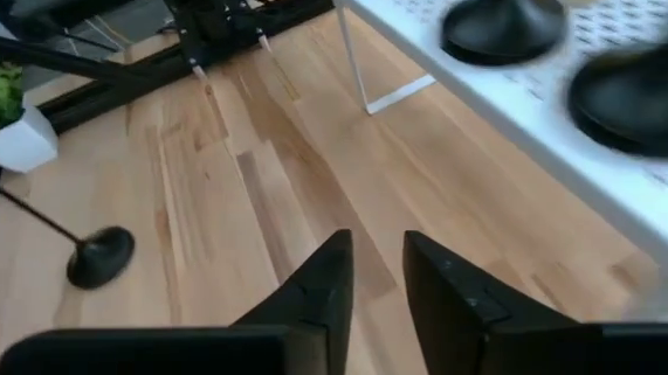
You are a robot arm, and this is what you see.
Q1. what is distance between the spot at pixel <218, 110> and the spot at pixel <81, 202>
Give it in centimetres.
A1. 19.9 centimetres

Q2. How long would a straight line from the spot at pixel <381, 255> to the spot at pixel <253, 153> be? Give it in centimetres.
A2. 20.4 centimetres

Q3. At what distance from the camera does the spot at pixel <286, 116> appear? Give it in centimetres.
A3. 46.7 centimetres

Q4. Checking: how far is the spot at pixel <253, 153> from my camera right now? Give it in centimetres.
A4. 44.3 centimetres

Q5. Find the depth of the spot at pixel <605, 317>. Give it in centimetres.
A5. 25.6 centimetres

